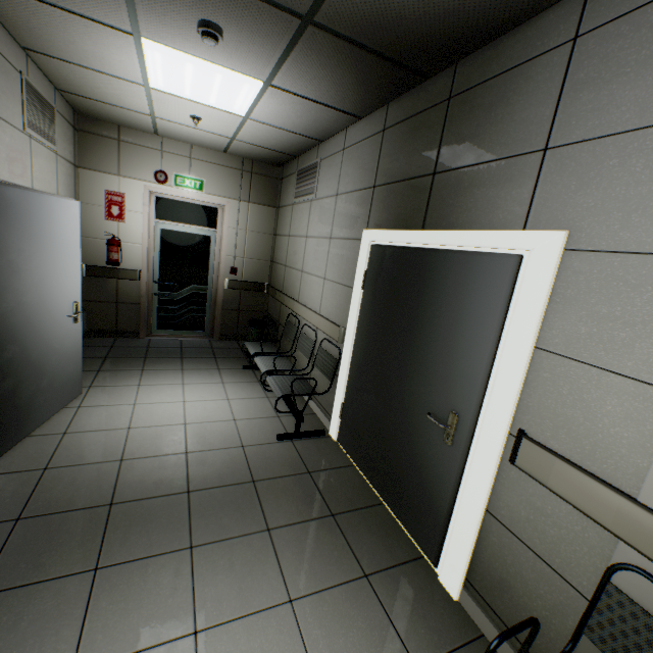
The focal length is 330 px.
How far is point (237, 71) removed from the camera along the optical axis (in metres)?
2.79

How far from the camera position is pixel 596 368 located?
142cm

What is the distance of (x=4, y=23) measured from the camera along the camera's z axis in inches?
101

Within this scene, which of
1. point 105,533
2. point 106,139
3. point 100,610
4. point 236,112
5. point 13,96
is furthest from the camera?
point 106,139

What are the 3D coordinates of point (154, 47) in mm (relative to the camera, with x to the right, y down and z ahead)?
(-1358, -2203, 2578)

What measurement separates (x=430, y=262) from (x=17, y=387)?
3357mm

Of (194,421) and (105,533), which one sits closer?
(105,533)

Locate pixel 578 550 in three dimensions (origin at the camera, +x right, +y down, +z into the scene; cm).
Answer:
(112, 100, 145)

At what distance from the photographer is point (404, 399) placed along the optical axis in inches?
98.3

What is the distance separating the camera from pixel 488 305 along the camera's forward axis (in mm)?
1871

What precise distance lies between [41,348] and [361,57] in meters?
3.48

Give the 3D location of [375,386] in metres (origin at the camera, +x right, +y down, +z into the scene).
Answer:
(0.43, 0.52, 2.85)

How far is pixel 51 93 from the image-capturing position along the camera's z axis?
368 cm

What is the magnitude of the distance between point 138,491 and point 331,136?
4.09 meters

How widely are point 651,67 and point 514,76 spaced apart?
0.69m

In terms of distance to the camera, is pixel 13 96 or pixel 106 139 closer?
pixel 13 96

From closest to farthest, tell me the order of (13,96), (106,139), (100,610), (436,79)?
(100,610), (436,79), (13,96), (106,139)

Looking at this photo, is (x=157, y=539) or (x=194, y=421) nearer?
(x=157, y=539)

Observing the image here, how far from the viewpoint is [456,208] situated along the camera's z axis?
2164 millimetres

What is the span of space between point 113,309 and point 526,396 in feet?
19.6

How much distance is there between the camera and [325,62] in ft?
7.97

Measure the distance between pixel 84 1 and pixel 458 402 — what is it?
357 cm

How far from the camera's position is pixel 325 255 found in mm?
4000
